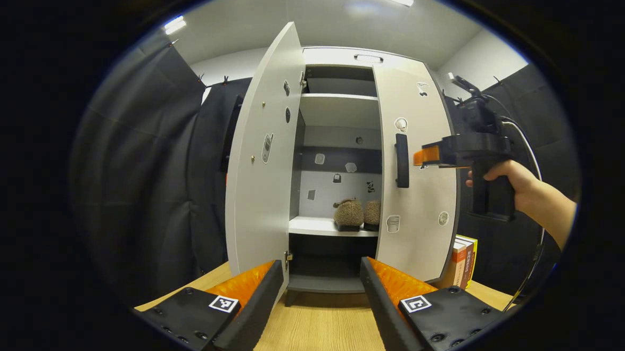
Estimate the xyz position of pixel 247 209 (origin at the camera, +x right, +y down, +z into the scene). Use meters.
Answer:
(-0.093, 0.054, 0.226)

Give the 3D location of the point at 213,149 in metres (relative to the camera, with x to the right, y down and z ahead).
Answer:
(-0.672, -0.208, 1.004)

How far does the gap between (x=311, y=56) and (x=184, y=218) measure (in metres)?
1.164

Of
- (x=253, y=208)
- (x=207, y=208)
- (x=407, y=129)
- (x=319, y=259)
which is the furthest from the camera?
(x=207, y=208)

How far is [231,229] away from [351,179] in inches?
23.08

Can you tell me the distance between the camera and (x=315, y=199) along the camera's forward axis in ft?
2.315

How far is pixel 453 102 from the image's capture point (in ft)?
2.883

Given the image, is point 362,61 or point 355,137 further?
point 355,137

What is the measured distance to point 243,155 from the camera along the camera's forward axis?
210 mm

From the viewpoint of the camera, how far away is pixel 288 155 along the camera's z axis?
44.5 centimetres

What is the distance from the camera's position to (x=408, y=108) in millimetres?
427

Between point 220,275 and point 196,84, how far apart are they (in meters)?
1.413

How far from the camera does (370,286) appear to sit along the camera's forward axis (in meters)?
0.098

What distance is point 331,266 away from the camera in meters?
0.581

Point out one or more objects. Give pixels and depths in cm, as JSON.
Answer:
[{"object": "shoe cabinet", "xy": [343, 165], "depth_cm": 72.0}]

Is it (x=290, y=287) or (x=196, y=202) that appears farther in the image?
(x=196, y=202)

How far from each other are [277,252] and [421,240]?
39.3 cm

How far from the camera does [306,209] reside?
0.702 metres
